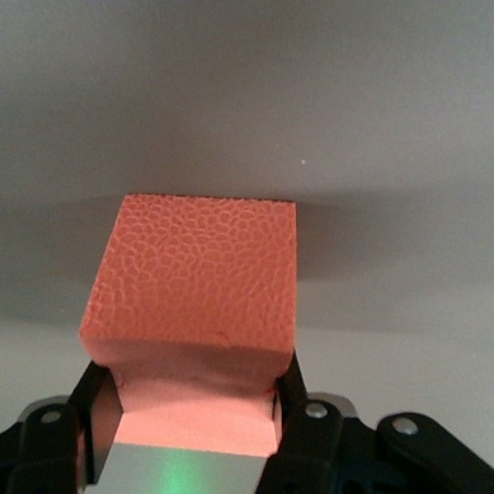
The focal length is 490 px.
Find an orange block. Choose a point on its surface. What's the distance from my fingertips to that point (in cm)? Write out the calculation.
Where the fingertips would meet: pixel (196, 370), depth ≈ 16.4 cm
Orange block: pixel (191, 313), depth ≈ 13.4 cm
Ahead = object depth − fingertip depth = 13.4 − 16.4 = -3.0 cm
Right of the fingertips ≈ 0.0 cm
Down from the fingertips ≈ -2.6 cm
Distance = √(ahead² + right² + down²) = √((-3.0)² + 0.0² + (-2.6)²) = 4.0 cm
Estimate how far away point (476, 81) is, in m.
0.13
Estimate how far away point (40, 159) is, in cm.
16.2
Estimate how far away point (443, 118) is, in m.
0.14
